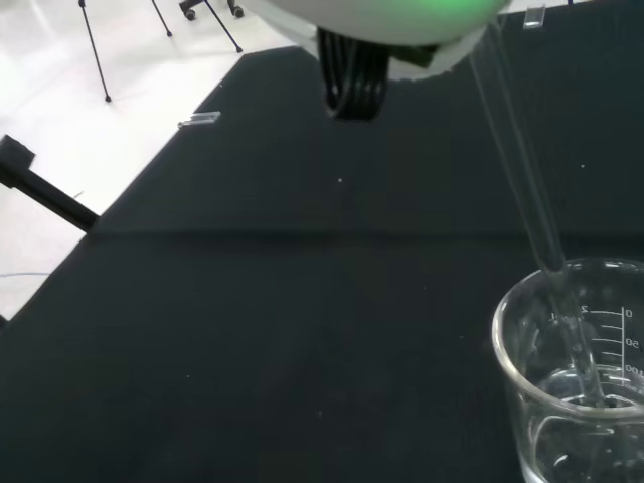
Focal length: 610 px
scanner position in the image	not visible
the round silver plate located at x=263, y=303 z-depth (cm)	no round silver plate in this image
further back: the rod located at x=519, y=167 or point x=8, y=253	point x=8, y=253
